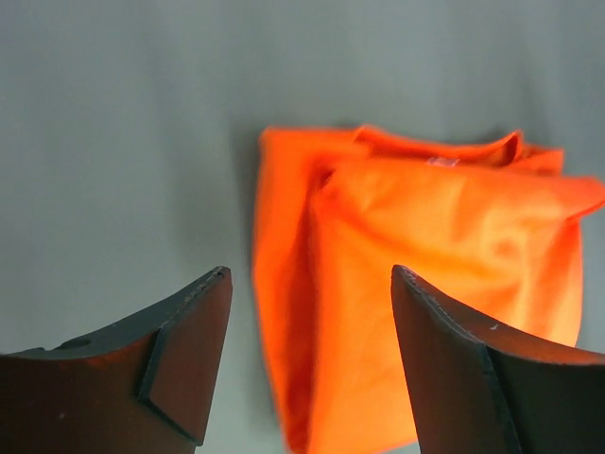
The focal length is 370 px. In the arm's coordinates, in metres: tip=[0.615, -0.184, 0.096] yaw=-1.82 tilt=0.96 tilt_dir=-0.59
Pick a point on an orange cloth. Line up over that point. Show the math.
Orange cloth: at (355, 202)
Where the gripper would land: (267, 264)
Error right in the image ≈ 0.034 m
Error up in the image ≈ 0.031 m
Image right, in the arm's axes = (cos(yaw), sin(yaw)) = (cos(-1.82), sin(-1.82)) = (-0.247, -0.969)
Image up, in the arm's axes = (-sin(yaw), cos(yaw)) = (0.969, -0.247)
Move = error right × image right + error up × image up = 0.034 × (-0.247, -0.969) + 0.031 × (0.969, -0.247) = (0.022, -0.041) m
Target = tip + move = (0.615, -0.184) + (0.022, -0.041) = (0.637, -0.225) m
Length of the move = √(0.022² + (-0.041)²) = 0.047 m
Lined up already (within 0.02 m)? 0.047 ≥ 0.02, so no
